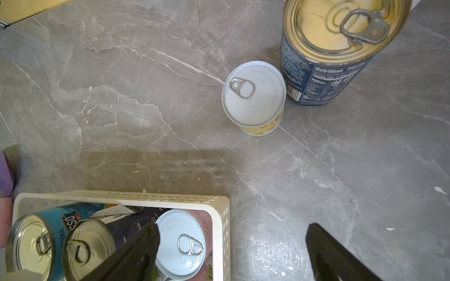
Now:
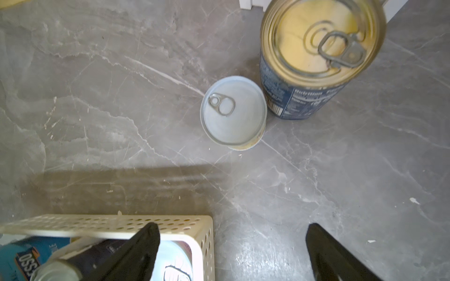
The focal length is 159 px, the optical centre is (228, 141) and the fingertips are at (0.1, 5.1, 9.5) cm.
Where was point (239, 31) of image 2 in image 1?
[259, 20]
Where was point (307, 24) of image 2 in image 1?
[330, 3]
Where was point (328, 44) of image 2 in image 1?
[351, 22]
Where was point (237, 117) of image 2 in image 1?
[257, 100]
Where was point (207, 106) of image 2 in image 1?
[228, 89]
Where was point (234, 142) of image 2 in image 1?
[253, 123]
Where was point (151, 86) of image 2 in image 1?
[175, 75]
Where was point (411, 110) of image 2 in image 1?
[440, 96]
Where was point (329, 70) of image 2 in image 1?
[351, 47]
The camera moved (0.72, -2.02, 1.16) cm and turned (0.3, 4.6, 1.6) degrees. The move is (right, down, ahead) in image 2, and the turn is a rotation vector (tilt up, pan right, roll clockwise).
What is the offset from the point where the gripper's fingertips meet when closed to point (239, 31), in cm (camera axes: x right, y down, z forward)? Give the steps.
Match in image 1: (259, 20)
Lens distortion: small
Without the rotation = (259, 20) rotated by (-0.3, -4.6, -1.6) degrees = (243, 22)
Parallax in y = 22 - 31 = -9 px, too small to triangulate
Depth by eye ≈ 25.3 cm
Right of the camera ≈ 1.7 cm
Down from the camera ≈ -16.5 cm
Offset = (right, down, depth) - fingertips = (1.7, -16.5, 25.3) - (0.1, 5.1, 9.5) = (1.6, -21.6, 15.8) cm
Between the fingers? no
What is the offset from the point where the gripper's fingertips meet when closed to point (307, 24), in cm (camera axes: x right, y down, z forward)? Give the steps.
Match in image 1: (330, 3)
Lens distortion: small, but non-square pixels can throw off triangulation
Depth by eye ≈ 12.6 cm
Right of the camera ≈ 6.3 cm
Down from the camera ≈ -8.7 cm
Offset = (right, down, depth) - fingertips = (6.3, -8.7, 12.6) - (0.1, 5.1, 9.5) = (6.2, -13.8, 3.1) cm
Between the fingers? no
